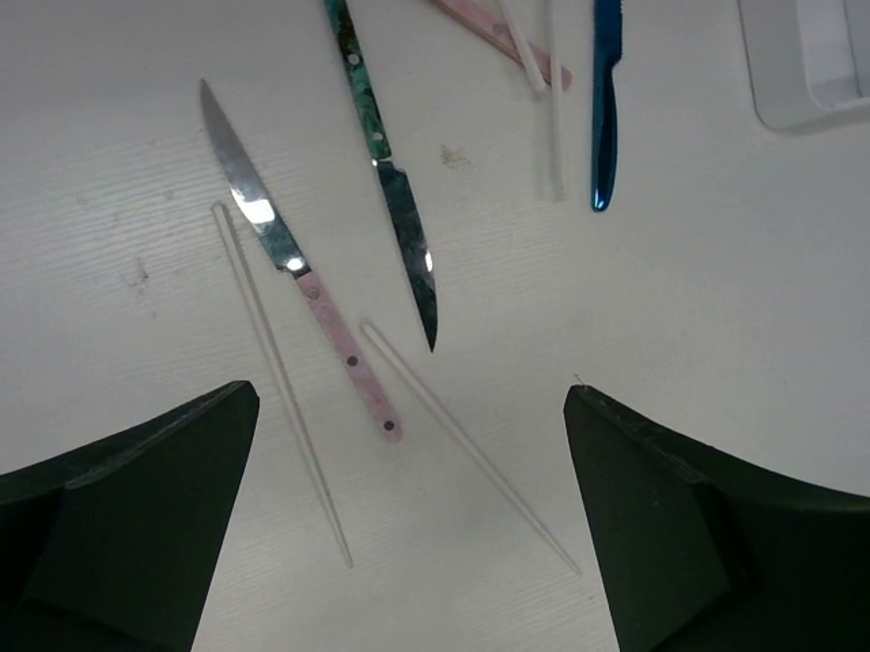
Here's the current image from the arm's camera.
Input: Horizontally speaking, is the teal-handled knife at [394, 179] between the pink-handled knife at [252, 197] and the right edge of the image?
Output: yes
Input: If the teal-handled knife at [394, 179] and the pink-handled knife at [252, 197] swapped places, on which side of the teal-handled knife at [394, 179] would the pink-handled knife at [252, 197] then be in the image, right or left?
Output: right
